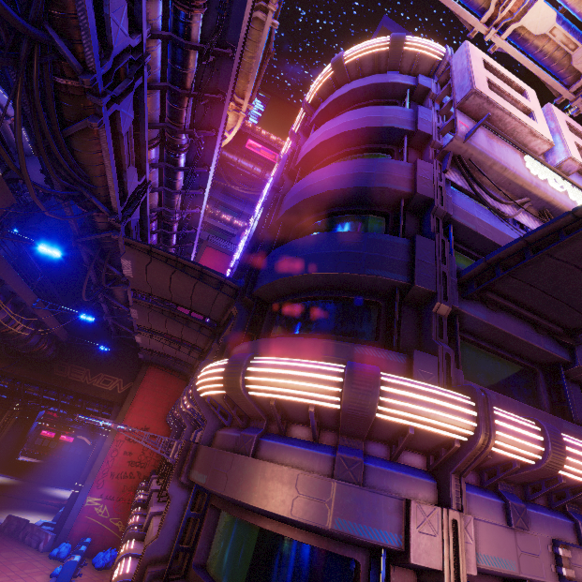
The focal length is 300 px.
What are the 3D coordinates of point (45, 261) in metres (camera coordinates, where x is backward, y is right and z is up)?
(-27.56, -22.54, 2.66)

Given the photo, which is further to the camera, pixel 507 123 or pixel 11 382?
pixel 11 382

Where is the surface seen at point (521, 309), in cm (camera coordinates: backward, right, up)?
(-757, 583, -48)

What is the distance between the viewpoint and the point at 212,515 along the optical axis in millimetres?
6196

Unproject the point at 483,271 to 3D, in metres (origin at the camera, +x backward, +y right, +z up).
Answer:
(-6.99, 4.48, 0.46)

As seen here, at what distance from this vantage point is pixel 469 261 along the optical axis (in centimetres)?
928

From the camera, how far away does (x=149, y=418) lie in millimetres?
23938

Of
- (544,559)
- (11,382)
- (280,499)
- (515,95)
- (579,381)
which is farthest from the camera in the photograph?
(11,382)

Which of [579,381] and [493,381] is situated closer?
[493,381]

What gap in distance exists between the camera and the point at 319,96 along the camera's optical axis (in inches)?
543

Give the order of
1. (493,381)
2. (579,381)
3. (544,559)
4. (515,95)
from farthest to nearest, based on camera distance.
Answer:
(515,95) > (579,381) > (493,381) > (544,559)

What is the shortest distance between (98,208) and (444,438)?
41.3ft

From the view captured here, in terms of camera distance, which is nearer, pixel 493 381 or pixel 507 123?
pixel 493 381

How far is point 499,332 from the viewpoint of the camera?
24.6 ft

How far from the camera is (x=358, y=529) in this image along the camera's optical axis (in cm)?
443

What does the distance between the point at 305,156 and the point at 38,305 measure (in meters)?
18.4

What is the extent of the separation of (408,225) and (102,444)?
27751 millimetres

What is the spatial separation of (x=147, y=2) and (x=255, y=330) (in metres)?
9.17

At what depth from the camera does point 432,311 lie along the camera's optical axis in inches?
256

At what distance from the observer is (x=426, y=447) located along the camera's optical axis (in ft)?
17.0

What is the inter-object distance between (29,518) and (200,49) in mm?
34071

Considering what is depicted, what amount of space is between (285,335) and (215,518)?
4.05 metres

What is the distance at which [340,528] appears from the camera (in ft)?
14.6
